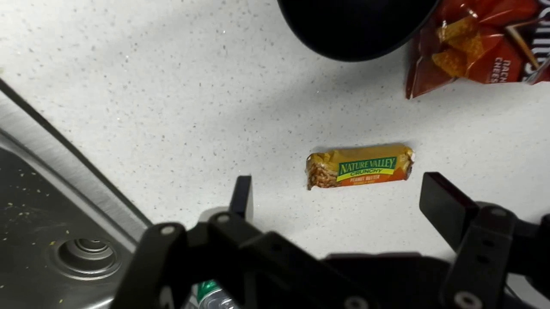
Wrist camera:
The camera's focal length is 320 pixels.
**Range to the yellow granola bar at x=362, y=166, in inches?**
13.6 inches

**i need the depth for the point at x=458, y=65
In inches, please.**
10.8 inches

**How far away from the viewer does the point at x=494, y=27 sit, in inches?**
10.0 inches

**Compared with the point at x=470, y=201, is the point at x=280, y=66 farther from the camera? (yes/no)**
yes

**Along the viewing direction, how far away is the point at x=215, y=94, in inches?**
11.6 inches

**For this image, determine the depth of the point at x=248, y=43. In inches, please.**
10.7 inches

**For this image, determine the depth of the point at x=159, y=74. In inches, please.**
10.8 inches

